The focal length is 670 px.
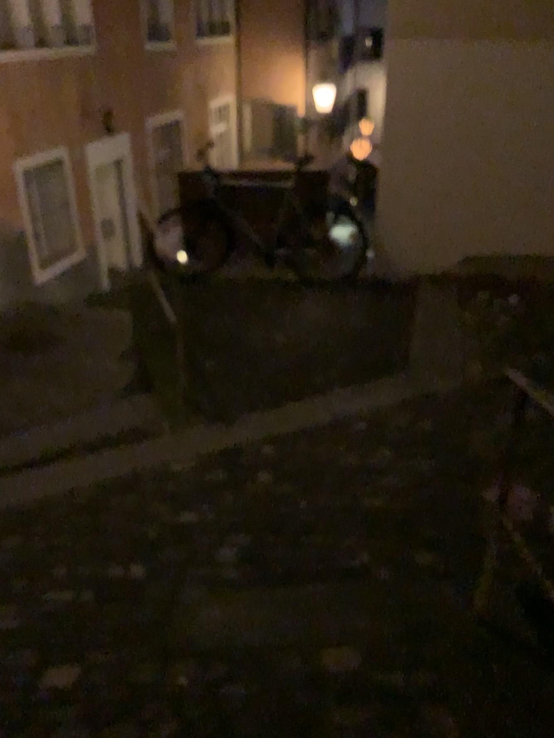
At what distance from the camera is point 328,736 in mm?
1591

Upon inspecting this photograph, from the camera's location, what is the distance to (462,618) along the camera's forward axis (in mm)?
1992

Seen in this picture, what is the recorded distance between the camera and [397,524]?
2.65 m

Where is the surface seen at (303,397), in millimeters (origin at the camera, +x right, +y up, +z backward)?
(153, -162, -3838)

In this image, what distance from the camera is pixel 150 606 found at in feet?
7.08

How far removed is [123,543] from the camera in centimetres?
255

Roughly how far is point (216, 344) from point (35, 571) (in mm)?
2513

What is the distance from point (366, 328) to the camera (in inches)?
190

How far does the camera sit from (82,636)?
2024 mm

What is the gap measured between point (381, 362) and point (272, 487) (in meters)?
1.54

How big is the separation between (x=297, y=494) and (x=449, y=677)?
47.8 inches

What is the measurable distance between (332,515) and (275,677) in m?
0.98

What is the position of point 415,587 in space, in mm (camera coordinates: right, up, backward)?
(452, -711, -2185)

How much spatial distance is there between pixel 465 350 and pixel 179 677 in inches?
117

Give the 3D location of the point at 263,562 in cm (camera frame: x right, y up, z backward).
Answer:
(-5, -69, -240)

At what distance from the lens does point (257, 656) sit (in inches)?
74.0

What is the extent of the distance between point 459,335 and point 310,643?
2953mm

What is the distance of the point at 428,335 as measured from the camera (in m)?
4.49
